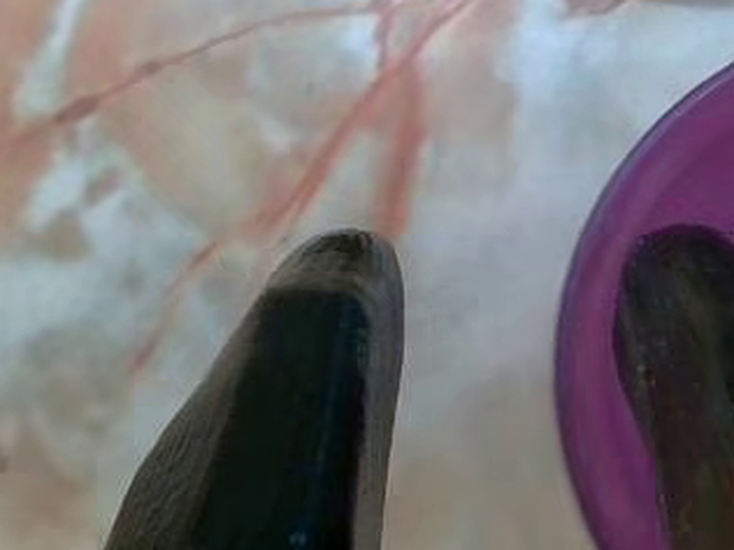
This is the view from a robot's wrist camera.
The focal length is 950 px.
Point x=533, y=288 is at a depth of 7 inches.
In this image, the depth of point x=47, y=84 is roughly 9 inches.
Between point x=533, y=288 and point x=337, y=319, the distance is 4 inches.
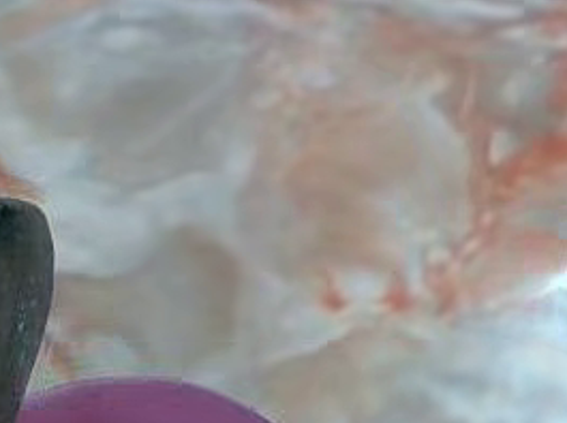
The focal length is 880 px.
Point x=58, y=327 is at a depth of 11 inches.
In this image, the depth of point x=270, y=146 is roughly 15 inches.
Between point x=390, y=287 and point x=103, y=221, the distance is 4 inches.
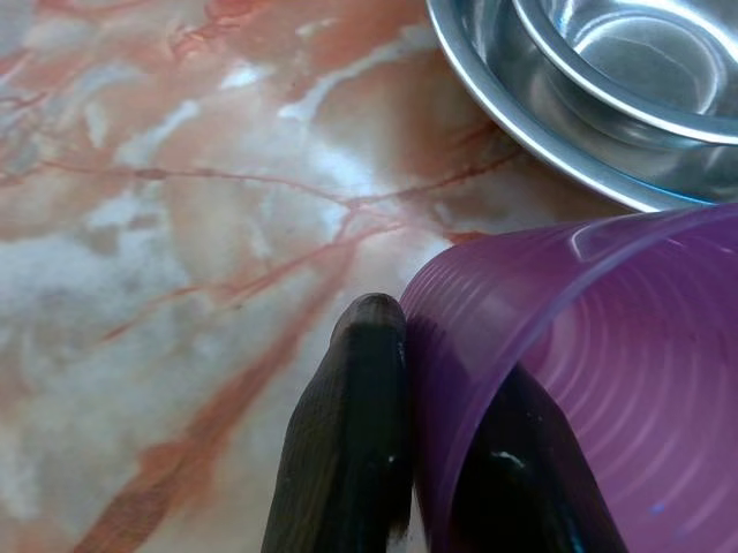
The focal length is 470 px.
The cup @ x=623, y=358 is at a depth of 5 inches.
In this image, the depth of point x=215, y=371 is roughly 6 inches.
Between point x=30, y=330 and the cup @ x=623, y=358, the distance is 7 inches.
